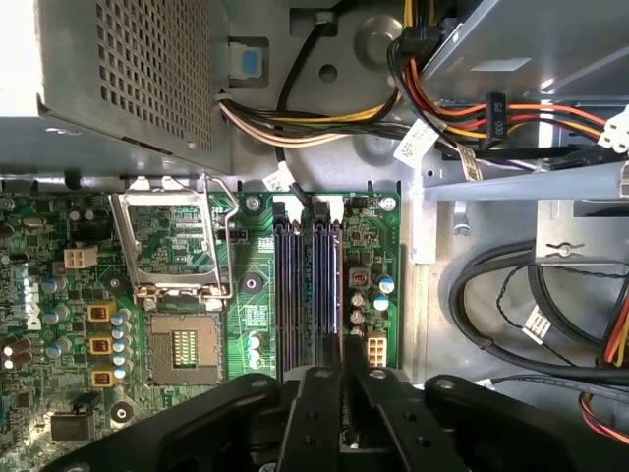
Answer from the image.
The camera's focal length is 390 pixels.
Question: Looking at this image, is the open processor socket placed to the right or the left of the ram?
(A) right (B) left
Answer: B

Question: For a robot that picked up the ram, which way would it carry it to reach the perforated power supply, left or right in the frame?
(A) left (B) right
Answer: A

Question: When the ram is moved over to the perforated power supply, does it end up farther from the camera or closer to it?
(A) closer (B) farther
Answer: A

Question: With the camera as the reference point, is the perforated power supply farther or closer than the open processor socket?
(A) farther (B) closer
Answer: B

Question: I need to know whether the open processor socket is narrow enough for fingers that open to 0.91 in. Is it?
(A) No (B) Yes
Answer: A

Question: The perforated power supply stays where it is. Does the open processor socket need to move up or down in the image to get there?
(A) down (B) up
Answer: B

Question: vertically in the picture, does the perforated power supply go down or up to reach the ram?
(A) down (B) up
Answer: A

